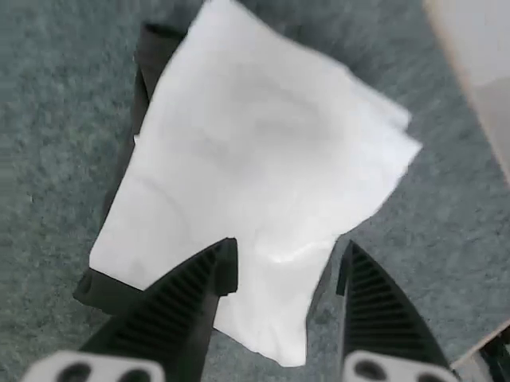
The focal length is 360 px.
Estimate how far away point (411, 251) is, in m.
0.283
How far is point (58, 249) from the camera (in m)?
0.236
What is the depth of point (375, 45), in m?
0.271
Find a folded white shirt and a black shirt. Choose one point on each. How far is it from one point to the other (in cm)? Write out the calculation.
Folded white shirt: at (256, 158), depth ≈ 20.2 cm
Black shirt: at (152, 55), depth ≈ 19.9 cm
Gap across the image ≈ 8.1 cm
Depth gap = 20.2 - 19.9 = 0.3 cm
Total distance = √(gap across the image² + depth gap²) = √(8.1² + 0.3²) = 8.1 cm
